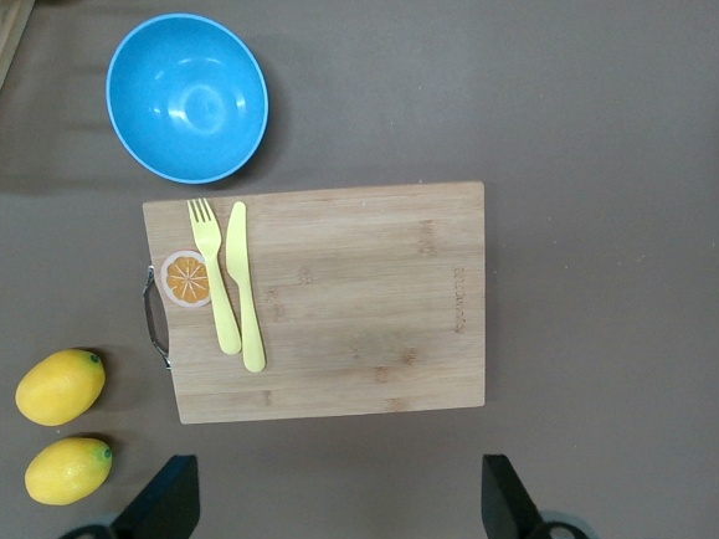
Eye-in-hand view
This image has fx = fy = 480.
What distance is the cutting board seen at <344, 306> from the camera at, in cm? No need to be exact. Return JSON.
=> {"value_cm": 49}
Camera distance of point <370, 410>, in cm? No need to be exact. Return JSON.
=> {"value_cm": 51}
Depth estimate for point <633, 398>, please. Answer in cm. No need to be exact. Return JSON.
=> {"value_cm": 52}
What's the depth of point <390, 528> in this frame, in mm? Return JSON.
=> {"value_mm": 557}
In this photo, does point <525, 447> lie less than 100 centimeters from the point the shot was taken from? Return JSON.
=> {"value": true}
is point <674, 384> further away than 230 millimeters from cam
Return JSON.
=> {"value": true}
